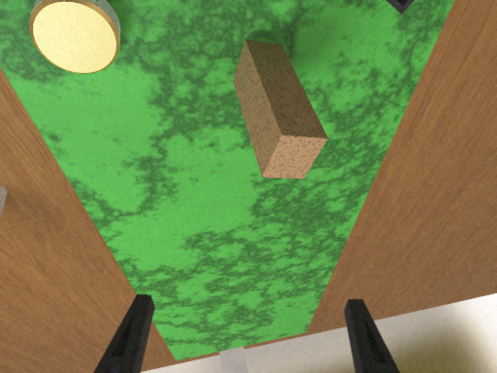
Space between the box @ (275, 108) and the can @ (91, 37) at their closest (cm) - 14.5 cm
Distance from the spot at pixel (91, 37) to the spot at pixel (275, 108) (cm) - 20.3 cm
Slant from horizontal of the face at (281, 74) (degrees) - 90 degrees
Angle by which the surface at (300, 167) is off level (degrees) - 0 degrees
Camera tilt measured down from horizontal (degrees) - 37 degrees
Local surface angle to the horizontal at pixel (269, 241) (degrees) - 0 degrees
